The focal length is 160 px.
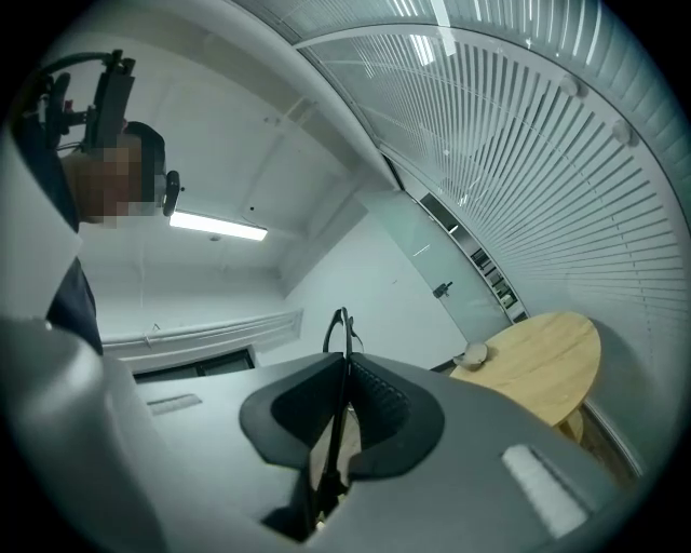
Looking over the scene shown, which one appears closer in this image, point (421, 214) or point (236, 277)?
point (421, 214)

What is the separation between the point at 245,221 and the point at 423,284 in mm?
3010

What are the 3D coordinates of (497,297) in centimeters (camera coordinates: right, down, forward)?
(185.9, 29.9, 159.7)

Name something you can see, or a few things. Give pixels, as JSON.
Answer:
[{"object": "thin black glasses", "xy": [347, 327]}]

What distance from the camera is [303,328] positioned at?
3.286 m

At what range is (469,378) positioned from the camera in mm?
561

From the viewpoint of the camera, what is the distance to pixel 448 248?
1.763m

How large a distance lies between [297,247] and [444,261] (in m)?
2.845

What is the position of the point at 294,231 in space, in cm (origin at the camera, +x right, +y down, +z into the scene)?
(-108.3, -84.4, 312.4)

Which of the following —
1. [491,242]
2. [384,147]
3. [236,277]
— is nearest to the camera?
[491,242]

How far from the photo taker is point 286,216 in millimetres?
2878

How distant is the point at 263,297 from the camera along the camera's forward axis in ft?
10.594

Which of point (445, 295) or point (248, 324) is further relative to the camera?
point (248, 324)

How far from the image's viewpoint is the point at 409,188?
2.312 metres

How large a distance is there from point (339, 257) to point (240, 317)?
215.6cm

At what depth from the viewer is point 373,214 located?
5.356ft

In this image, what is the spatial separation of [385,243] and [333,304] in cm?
140.5

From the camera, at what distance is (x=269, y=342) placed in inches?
111.47
